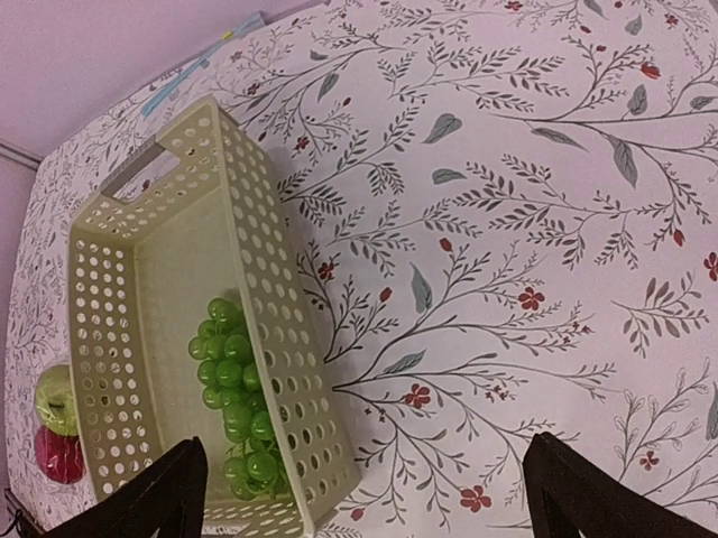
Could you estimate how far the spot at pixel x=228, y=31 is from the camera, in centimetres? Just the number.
39.6
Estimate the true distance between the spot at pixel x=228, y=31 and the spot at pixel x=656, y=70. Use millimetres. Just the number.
457
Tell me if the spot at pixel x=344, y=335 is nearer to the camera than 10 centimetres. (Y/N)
N
